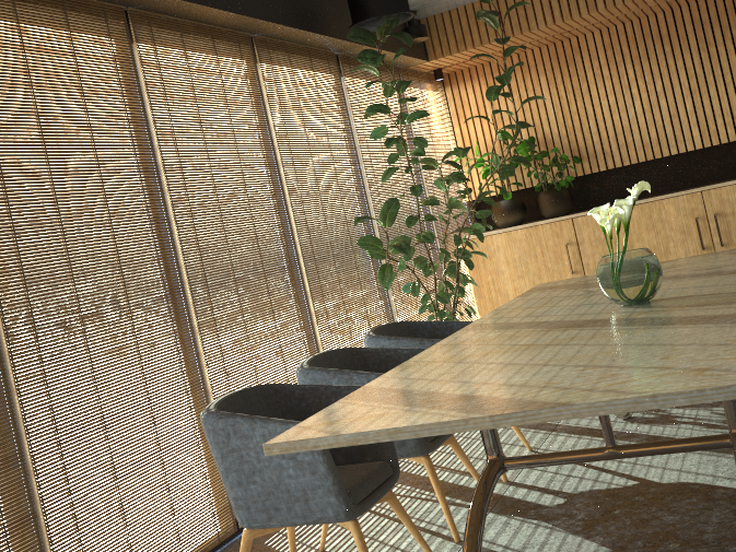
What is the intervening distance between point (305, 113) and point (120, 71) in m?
2.25

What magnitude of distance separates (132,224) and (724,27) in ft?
22.5

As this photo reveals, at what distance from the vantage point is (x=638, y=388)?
2706 mm

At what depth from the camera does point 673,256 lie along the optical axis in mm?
9430

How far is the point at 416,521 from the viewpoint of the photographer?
16.7ft

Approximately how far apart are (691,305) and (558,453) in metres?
1.03

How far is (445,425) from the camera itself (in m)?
2.82

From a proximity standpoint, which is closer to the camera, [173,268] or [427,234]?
[173,268]

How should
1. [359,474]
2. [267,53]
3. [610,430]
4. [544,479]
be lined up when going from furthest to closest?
[267,53], [544,479], [359,474], [610,430]

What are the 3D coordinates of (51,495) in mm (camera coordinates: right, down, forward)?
(-1385, 962, 4256)

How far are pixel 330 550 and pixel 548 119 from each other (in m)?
6.58

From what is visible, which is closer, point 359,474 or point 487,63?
point 359,474

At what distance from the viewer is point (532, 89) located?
10.3 metres

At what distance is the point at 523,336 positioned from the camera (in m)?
4.25

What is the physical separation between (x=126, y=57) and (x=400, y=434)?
3307 mm

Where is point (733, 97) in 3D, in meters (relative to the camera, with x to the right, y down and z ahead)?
(3.59, -1.76, 9.61)

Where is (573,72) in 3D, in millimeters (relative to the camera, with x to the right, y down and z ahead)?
(2153, -2134, 10151)

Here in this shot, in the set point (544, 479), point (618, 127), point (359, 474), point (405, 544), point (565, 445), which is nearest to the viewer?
point (359, 474)

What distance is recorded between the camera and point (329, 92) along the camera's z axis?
320 inches

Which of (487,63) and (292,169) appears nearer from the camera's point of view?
(292,169)

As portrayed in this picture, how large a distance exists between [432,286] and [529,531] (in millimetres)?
4710

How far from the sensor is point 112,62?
520cm

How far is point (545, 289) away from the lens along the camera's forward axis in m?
6.20
